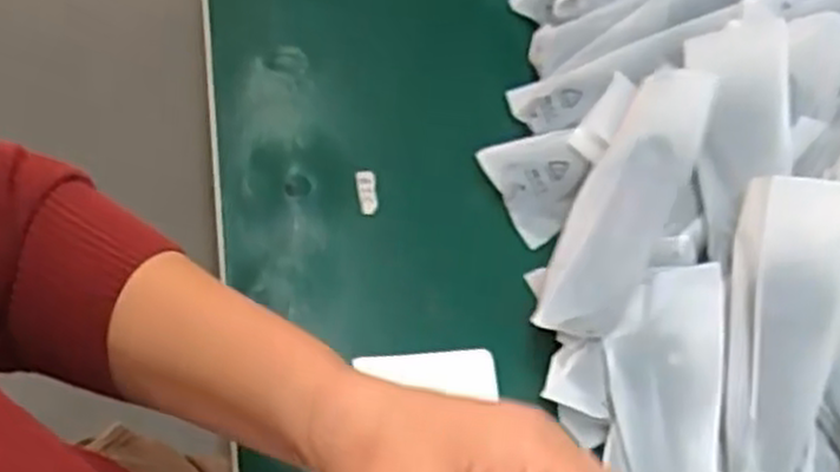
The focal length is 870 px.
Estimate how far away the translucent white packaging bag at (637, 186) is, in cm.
45.1
